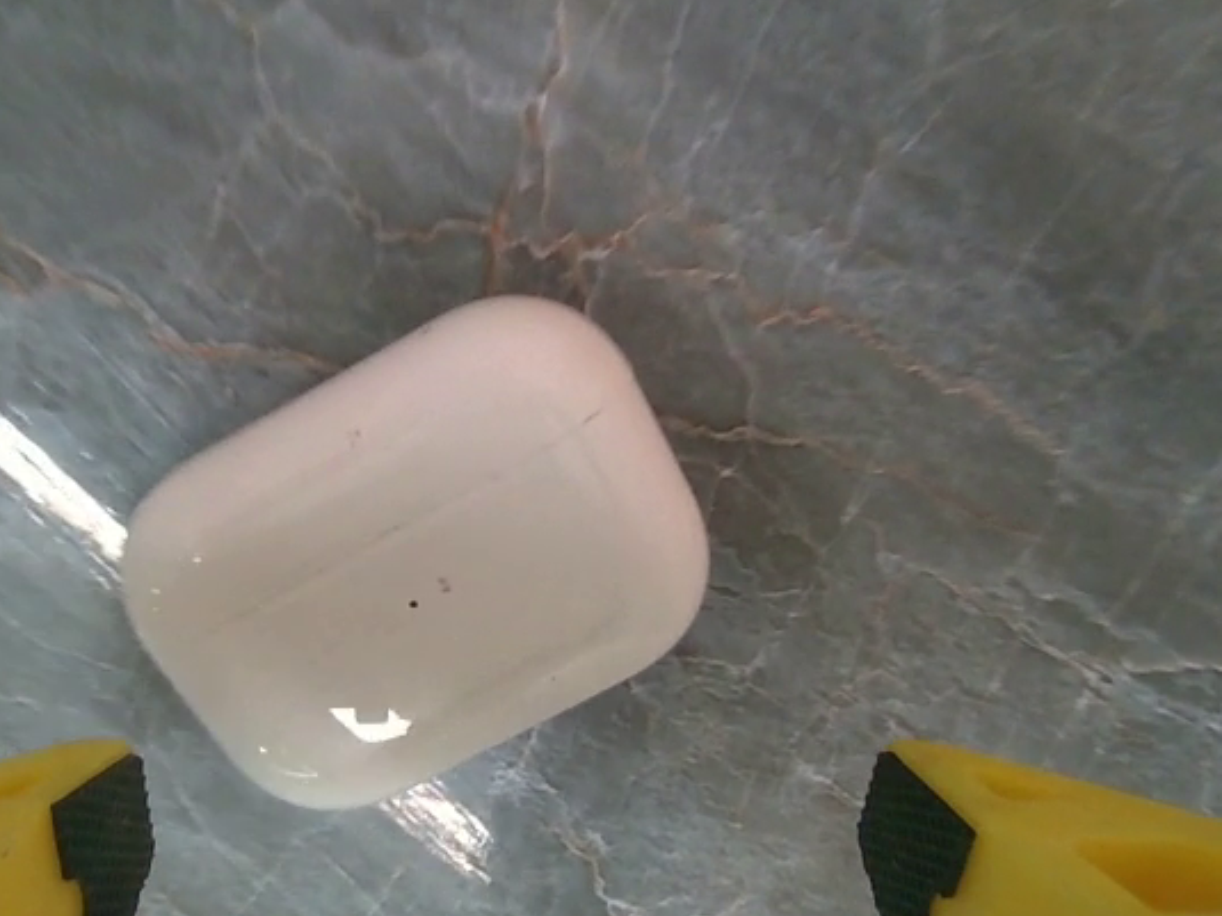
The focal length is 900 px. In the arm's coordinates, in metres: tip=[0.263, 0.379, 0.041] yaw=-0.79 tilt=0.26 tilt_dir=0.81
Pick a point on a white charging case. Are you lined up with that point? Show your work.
White charging case: pixel (448, 544)
Going straight down, the gripper lands at: (503, 758)
Error right in the picture ≈ -0.006 m
Error up in the picture ≈ 0.025 m
Picture right, in the arm's axes = (cos(yaw), sin(yaw)) = (cos(-0.79), sin(-0.79)) = (0.704, -0.710)
Picture up, in the arm's axes = (-sin(yaw), cos(yaw)) = (0.710, 0.704)
Move = error right * picture right + error up * picture up = -0.006 * (0.704, -0.710) + 0.025 * (0.710, 0.704) = (0.014, 0.022) m
Target = tip + move = (0.263, 0.379) + (0.014, 0.022) = (0.277, 0.401) m
Length of the move = sqrt(0.014^2 + 0.022^2) = 0.026 m
Lined up (within 0.02 m)? 0.026 >= 0.02, so no
